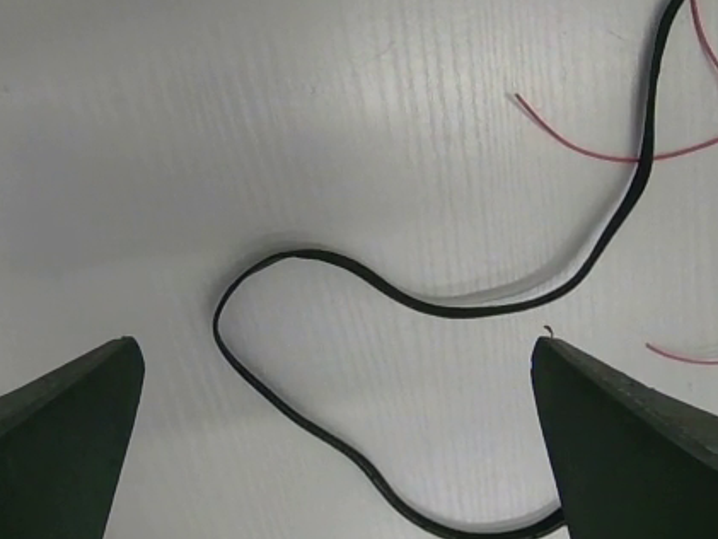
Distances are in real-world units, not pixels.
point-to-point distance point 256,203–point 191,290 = 0.038m
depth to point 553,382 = 0.137m
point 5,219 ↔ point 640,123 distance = 0.214m
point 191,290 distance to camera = 0.229m
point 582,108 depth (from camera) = 0.226m
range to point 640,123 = 0.229m
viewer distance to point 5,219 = 0.215m
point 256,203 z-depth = 0.223m
